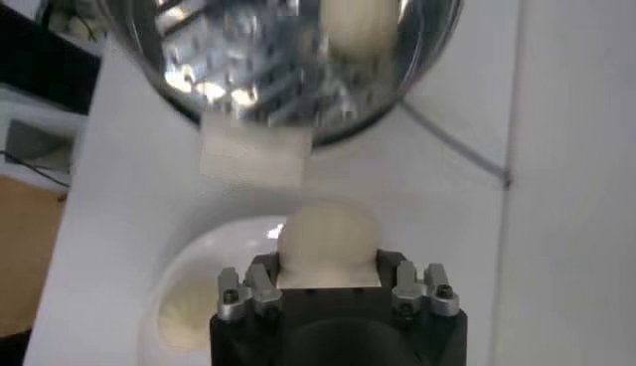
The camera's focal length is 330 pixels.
Comparing how far the spot at pixel (89,346) and the steamer at (248,61) are from the camera, the nearer is the steamer at (248,61).
Straight-line distance, the held baozi at (329,239) to the steamer at (248,61): 7.5 inches.
The camera depth at the held baozi at (329,239) is 8.9 inches.
The spot at pixel (534,101) has a depth from the camera of 19.4 inches.
The estimated distance from the spot at pixel (216,250) to the spot at pixel (89,346) is 7.6 inches.
The spot at pixel (534,101) and the spot at pixel (184,131) are 20.2 inches apart.
